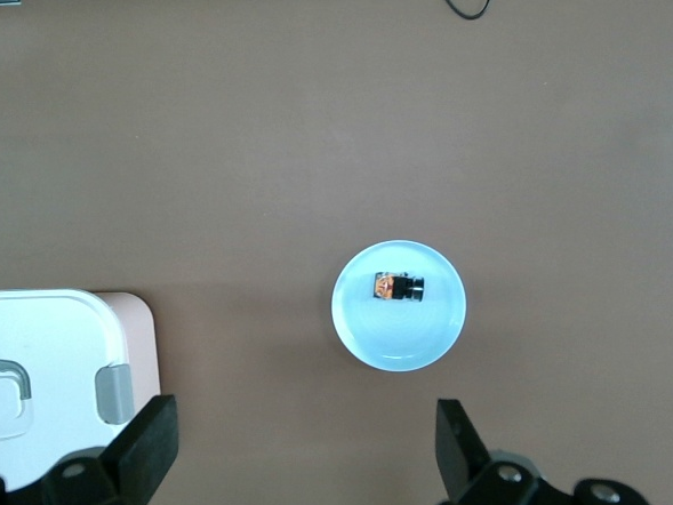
Question: is the camera less than 50 inches away from pixel <264, 144>
Answer in JSON.
Answer: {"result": true}

Question: Where along the depth axis is pixel <120, 504>, counting from the camera? (in inches) Answer in JSON.
Answer: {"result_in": 3.6}

Question: Depth of pixel <246, 185> from the viewer? (in inches) Answer in JSON.
Answer: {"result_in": 24.6}

Question: Out of pixel <93, 345> and pixel <458, 163>, which one is the farther away? Answer in JSON.
Answer: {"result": "pixel <458, 163>"}

Question: Find the depth of pixel <448, 178>. (in inches) Answer in JSON.
Answer: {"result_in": 24.2}

